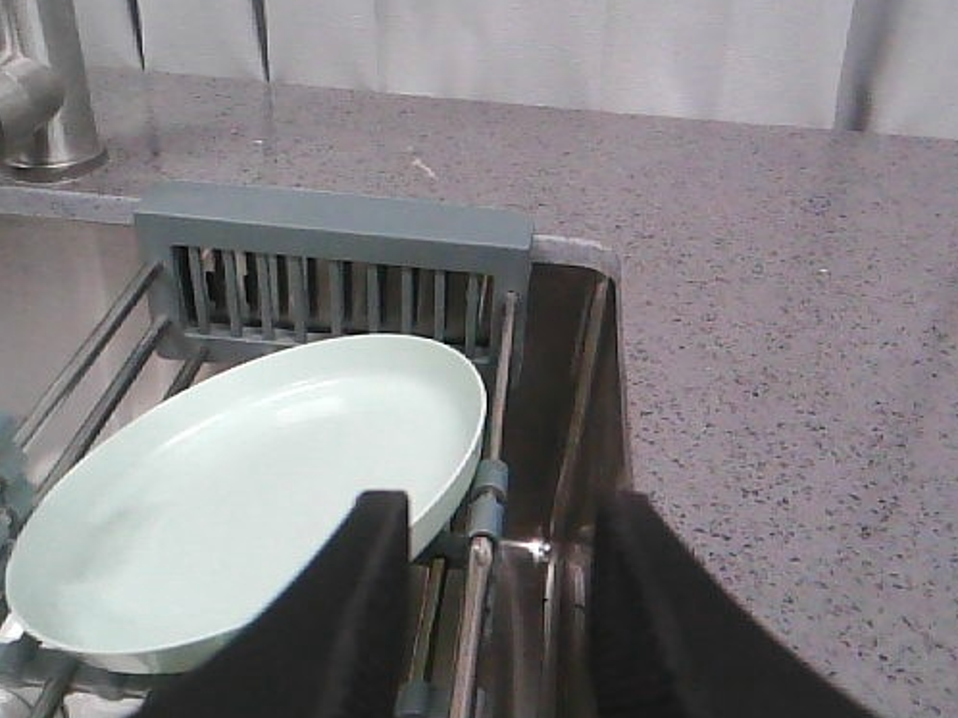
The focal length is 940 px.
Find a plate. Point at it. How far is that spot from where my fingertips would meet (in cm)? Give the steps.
Where the fingertips would meet: at (508, 563), depth ≈ 12.0 cm
Plate: at (164, 543), depth ≈ 36.4 cm
Ahead = object depth − fingertip depth = 36.4 − 12.0 = 24.4 cm
Right of the fingertips ≈ -13.2 cm
Down from the fingertips ≈ 5.3 cm
Distance = √(ahead² + right² + down²) = √(24.4² + (-13.2)² + 5.3²) = 28.2 cm
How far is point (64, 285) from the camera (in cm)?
50.5
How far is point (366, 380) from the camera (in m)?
0.427
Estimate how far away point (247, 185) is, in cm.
50.3
